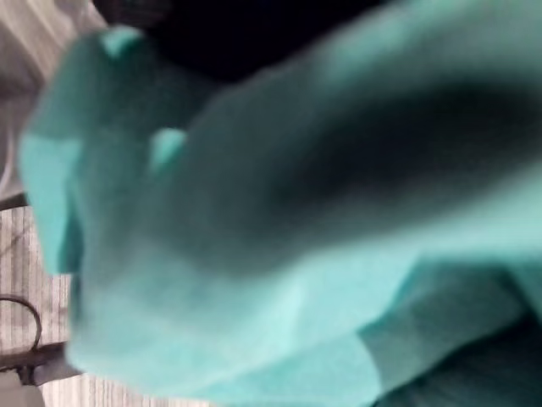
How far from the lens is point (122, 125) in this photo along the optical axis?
0.216ft

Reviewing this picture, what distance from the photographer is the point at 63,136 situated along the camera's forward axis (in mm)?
68

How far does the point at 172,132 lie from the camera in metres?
0.062

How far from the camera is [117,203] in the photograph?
65mm

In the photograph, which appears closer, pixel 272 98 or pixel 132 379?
pixel 272 98

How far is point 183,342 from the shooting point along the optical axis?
0.064 meters

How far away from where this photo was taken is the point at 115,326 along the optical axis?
6.7 cm

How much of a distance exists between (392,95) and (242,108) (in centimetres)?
3.2

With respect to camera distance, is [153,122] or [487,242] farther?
[153,122]

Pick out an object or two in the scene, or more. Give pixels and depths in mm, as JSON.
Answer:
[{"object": "cloth", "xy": [279, 213], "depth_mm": 53}]

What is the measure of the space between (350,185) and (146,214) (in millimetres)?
47

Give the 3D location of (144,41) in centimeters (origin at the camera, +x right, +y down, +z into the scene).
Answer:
(-3.5, -4.3, 6.7)

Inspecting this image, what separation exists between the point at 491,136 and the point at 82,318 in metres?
0.103

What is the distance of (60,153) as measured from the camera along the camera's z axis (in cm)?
6.8

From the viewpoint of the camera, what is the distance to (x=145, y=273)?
0.062m

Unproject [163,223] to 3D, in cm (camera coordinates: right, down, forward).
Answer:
(-2.7, 0.3, 6.1)

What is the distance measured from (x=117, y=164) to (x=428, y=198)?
71 millimetres
